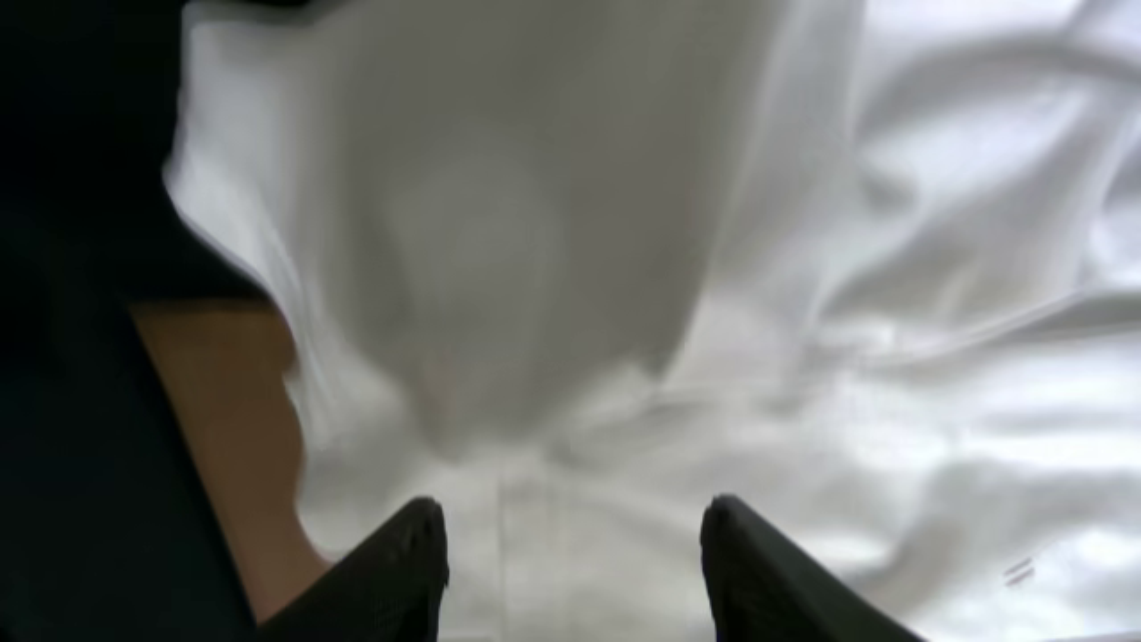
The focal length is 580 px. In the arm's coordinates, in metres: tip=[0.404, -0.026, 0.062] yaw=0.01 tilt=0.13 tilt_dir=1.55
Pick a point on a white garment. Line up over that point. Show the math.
White garment: at (683, 250)
Where the gripper would land: (570, 365)
Gap right in the image ≈ 0.028 m
Gap up in the image ≈ 0.033 m
Image right, in the arm's axes = (cos(yaw), sin(yaw)) = (cos(0.01), sin(0.01)) = (1.000, 0.010)
Image up, in the arm's axes = (-sin(yaw), cos(yaw)) = (-0.010, 1.000)
Move = gap right × image right + gap up × image up = 0.028 × (1.000, 0.010) + 0.033 × (-0.010, 1.000) = (0.028, 0.033) m
New position = tip + move = (0.404, -0.026) + (0.028, 0.033) = (0.432, 0.007) m
Length of the move = √(0.028² + 0.033²) = 0.043 m
Already lined up (within 0.02 m)? 0.043 ≥ 0.02, so no
